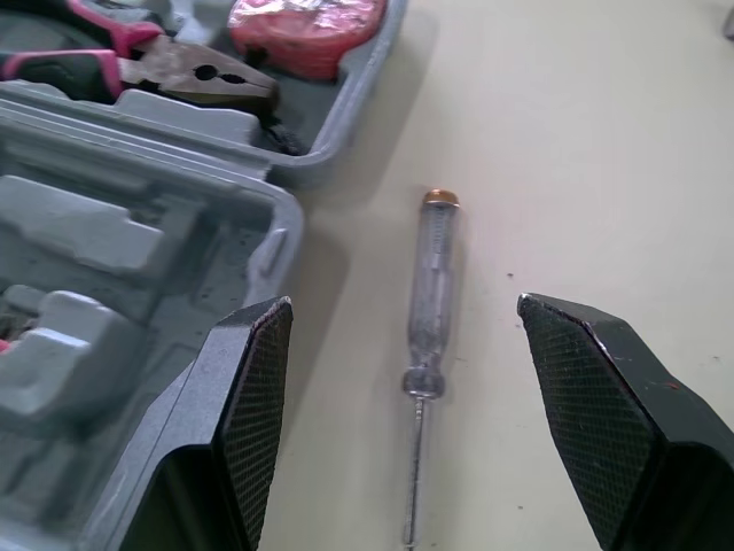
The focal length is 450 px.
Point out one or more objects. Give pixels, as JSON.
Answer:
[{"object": "clear-handled screwdriver", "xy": [431, 287]}]

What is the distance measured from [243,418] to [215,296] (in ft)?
0.254

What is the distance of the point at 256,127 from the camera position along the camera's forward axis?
0.155 meters

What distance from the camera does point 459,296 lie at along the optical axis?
0.147 meters

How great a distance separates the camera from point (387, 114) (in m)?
0.174

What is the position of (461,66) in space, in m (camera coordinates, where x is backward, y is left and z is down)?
(-0.185, -0.038, -0.088)

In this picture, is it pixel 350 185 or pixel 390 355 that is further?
pixel 350 185

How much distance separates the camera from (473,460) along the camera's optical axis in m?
0.127

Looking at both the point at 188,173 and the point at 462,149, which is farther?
the point at 462,149

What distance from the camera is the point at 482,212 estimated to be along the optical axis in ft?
0.522

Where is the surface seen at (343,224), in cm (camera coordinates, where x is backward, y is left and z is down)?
(-15.5, 0.9, -1.8)

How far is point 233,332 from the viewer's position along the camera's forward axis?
0.076 metres

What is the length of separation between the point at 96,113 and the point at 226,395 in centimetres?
14.0

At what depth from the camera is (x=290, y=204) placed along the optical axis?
0.448 ft

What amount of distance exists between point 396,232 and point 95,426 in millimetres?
107

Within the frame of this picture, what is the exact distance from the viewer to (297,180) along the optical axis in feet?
0.492

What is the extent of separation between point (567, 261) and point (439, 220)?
4.5 cm

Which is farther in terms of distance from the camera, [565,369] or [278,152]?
[278,152]
